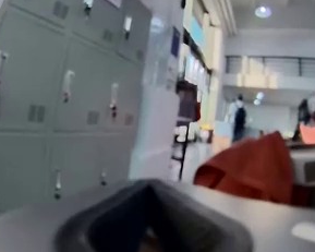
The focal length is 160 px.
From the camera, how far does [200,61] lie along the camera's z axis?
14.855 feet

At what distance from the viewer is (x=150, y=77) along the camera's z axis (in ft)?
4.420

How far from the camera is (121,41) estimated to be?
2.855ft

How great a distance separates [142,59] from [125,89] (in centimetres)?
26.8

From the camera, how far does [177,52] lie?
249.7cm

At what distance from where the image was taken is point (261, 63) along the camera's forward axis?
577.8cm

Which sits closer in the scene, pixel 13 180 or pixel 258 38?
pixel 13 180

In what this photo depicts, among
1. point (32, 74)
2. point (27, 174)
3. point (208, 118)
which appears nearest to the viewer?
point (32, 74)

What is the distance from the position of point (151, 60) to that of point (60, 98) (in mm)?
902

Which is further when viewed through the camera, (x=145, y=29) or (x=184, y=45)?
(x=184, y=45)

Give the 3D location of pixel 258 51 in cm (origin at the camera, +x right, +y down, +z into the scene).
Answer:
(420.6, -288.1, 573.0)

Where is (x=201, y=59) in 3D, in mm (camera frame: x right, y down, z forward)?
(1317, -1936, 4530)

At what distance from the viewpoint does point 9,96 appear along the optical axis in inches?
17.78

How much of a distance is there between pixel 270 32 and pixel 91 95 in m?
7.717

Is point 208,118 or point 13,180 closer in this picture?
point 13,180

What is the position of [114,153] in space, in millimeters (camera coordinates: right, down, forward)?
(-262, 174, 1011)

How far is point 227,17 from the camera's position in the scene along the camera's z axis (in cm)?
539.1

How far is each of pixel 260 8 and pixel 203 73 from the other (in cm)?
374.0

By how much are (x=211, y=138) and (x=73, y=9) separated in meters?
5.189

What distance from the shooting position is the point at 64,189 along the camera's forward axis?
2.404 ft

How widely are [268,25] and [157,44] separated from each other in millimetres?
6805

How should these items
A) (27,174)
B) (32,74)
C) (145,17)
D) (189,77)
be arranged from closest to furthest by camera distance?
(32,74), (27,174), (145,17), (189,77)

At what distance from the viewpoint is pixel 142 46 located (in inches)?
41.09
